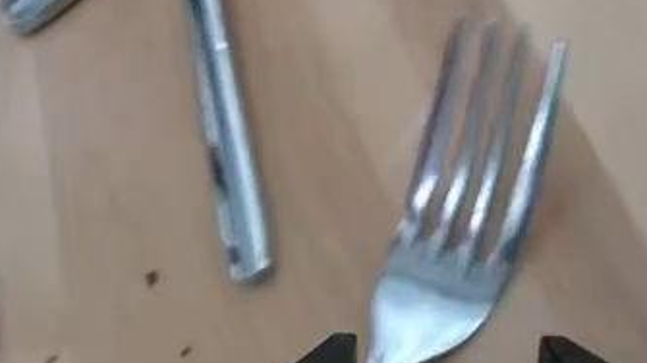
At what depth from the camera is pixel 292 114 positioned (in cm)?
17.3

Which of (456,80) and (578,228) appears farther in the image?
(456,80)

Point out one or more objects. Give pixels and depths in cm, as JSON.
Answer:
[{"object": "fork", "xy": [433, 307], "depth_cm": 13.1}]

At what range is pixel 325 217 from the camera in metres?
0.155

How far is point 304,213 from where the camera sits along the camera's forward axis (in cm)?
15.8

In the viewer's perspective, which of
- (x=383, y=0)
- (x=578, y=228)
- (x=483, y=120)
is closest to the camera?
(x=578, y=228)

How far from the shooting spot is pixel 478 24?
159 millimetres

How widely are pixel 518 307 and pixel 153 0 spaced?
0.157 metres

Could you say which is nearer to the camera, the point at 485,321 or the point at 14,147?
the point at 485,321

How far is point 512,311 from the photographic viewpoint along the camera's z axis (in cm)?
12.5

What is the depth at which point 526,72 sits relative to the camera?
148 mm

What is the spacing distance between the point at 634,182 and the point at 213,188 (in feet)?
0.347

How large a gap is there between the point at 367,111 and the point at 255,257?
4.7 cm

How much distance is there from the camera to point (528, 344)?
4.78 inches

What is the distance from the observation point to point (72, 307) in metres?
0.178

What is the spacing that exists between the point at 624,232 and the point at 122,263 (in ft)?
0.424

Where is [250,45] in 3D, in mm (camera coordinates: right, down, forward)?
(-21, -39, 190)

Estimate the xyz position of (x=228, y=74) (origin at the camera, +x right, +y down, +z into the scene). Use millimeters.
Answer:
(-26, -30, 185)
